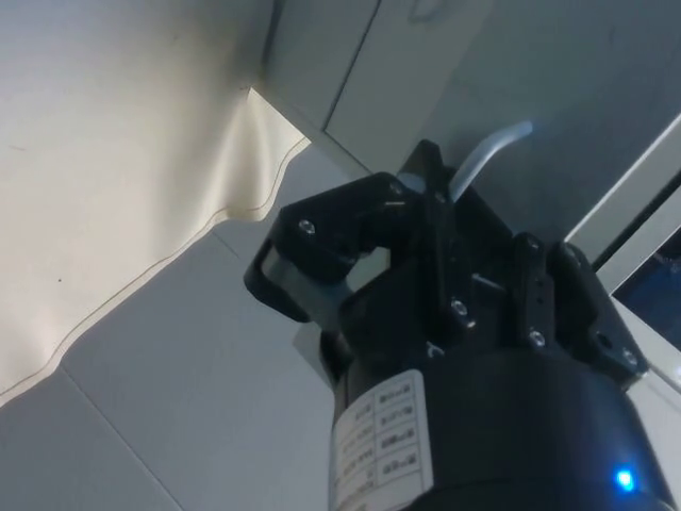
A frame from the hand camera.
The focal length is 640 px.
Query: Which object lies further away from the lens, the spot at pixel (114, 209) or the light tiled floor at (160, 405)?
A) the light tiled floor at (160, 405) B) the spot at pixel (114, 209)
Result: A
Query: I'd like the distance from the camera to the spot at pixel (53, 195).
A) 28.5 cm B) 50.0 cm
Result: B
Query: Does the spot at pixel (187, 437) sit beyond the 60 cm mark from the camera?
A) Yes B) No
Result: A
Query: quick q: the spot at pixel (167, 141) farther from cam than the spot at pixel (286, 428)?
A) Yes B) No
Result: B
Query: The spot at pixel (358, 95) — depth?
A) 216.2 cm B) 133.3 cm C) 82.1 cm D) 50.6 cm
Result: D
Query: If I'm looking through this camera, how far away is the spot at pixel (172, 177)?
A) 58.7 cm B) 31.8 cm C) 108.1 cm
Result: A
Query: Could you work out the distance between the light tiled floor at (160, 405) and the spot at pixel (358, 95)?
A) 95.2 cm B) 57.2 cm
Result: A
